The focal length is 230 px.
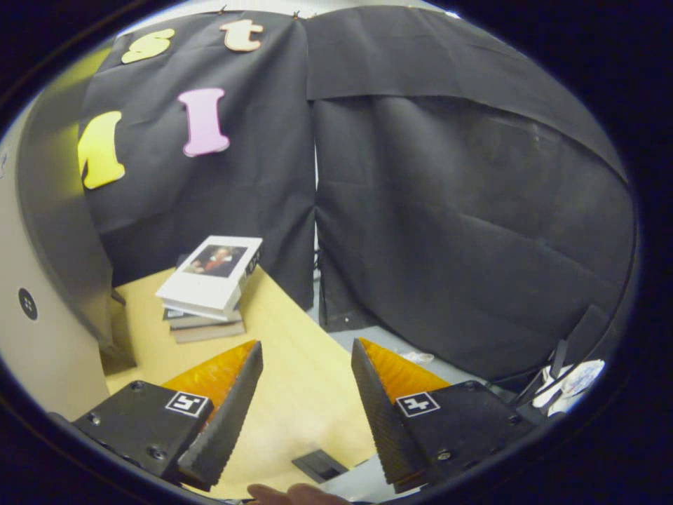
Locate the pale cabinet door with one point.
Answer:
(33, 301)

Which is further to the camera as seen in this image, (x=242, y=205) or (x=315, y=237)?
(x=315, y=237)

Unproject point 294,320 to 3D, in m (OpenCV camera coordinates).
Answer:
(-0.083, 0.157, 0.448)

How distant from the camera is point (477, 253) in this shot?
69.9cm

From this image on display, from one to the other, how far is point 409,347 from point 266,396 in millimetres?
1099

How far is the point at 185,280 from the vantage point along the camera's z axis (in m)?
0.38

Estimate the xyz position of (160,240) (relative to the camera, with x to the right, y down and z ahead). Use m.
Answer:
(-0.584, -0.064, 0.608)

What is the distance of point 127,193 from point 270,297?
1.992 ft

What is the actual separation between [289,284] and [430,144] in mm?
954

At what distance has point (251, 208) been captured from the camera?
850mm

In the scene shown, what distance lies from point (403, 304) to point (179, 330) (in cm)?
90.8

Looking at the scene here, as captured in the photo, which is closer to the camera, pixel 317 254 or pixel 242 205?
pixel 242 205

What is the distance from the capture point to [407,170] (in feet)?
2.45

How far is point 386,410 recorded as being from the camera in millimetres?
69

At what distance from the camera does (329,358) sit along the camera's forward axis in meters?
0.37

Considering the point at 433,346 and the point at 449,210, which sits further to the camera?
the point at 433,346

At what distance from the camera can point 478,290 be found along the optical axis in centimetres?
74.5

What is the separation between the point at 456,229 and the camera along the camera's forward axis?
723 mm
